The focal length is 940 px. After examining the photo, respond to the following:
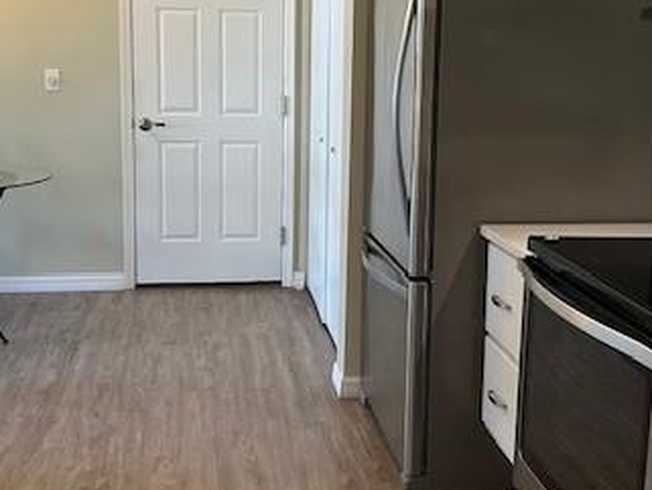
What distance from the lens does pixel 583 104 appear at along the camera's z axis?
2.72m

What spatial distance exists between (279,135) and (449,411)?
2.62m

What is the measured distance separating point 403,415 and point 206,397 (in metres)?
1.05

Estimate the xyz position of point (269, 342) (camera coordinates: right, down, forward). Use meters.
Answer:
(-0.26, 0.45, 4.39)

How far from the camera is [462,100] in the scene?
268 cm

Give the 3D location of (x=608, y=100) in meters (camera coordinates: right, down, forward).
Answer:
(0.82, -0.42, 2.72)

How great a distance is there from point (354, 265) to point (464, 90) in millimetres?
1080

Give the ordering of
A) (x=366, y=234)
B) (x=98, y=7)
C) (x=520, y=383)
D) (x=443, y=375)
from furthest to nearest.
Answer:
(x=98, y=7), (x=366, y=234), (x=443, y=375), (x=520, y=383)

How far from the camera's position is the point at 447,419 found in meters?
2.90

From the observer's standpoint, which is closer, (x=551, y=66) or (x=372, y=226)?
(x=551, y=66)

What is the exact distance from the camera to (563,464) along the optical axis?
2.07m

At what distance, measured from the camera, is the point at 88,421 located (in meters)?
3.47

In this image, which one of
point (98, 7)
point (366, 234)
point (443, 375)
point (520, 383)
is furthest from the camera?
point (98, 7)

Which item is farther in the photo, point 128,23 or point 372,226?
point 128,23

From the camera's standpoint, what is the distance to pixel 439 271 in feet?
9.16

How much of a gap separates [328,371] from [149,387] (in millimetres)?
740

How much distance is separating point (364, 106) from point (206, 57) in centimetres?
183

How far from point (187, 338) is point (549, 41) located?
2407 millimetres

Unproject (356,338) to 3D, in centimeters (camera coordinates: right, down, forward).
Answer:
(12, 36, 364)

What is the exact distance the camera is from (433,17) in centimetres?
262

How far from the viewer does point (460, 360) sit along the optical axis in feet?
9.40

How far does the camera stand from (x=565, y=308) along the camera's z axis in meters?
1.94

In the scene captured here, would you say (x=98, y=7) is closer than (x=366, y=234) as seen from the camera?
No
